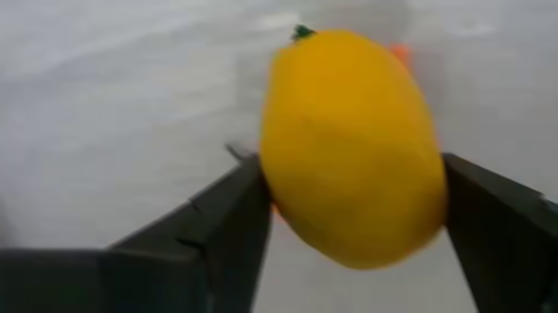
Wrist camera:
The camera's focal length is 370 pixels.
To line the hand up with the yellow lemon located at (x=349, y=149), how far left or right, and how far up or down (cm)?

Left 0.3cm, then up 2.0cm

